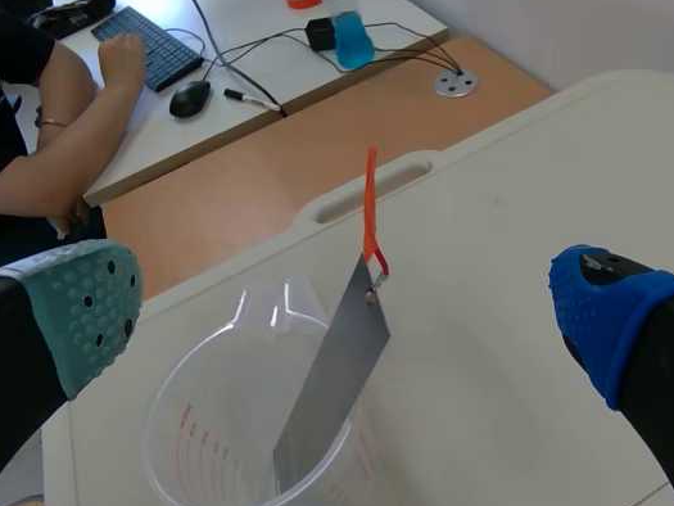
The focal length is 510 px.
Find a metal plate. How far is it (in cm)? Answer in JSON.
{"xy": [452, 86], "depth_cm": 82.3}
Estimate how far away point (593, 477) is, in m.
0.244
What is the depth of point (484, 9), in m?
0.833
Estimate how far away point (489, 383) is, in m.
0.284
